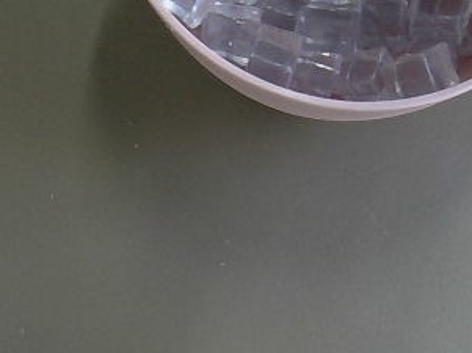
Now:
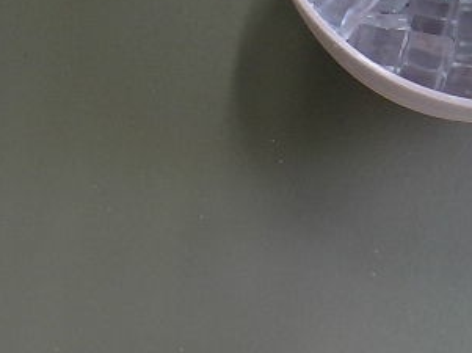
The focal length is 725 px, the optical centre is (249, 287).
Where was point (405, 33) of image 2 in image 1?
[254, 25]
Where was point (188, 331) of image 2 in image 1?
[30, 312]
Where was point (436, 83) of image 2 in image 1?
[283, 79]
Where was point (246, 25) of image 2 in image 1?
[110, 5]
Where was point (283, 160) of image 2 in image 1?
[138, 144]
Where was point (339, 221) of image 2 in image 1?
[191, 210]
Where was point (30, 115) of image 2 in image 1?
out of view
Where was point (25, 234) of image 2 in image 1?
out of view
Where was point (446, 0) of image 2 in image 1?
out of view
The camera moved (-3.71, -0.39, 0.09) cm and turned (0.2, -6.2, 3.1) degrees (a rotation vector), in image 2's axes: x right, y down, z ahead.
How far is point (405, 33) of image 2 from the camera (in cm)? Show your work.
Match in image 1: (254, 25)
Lens distortion: small
Without the rotation = (254, 25) rotated by (-0.2, 6.2, -3.1) degrees = (318, 24)
Parallax in x = 318 - 405 = -87 px
Pixels from centre = 318 - 249 = 69 px
Depth = (focal length * move right - pixels from centre * move ahead) / parallax = (725 * (-3.71) - 69 * 0.09) / (-87) = (-2689.75 - 6.21) / (-87) = -2695.96 / (-87) = 31.0 cm
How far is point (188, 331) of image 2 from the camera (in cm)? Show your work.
Match in image 1: (30, 312)
Lens distortion: small
Without the rotation = (30, 312) rotated by (-0.2, 6.2, -3.1) degrees = (115, 323)
Parallax in x = 115 - 188 = -73 px
Pixels from centre = 115 - 249 = -134 px
Depth = (focal length * move right - pixels from centre * move ahead) / parallax = (725 * (-3.71) - (-134) * 0.09) / (-73) = (-2689.75 - (-12.06)) / (-73) = -2677.69 / (-73) = 36.7 cm
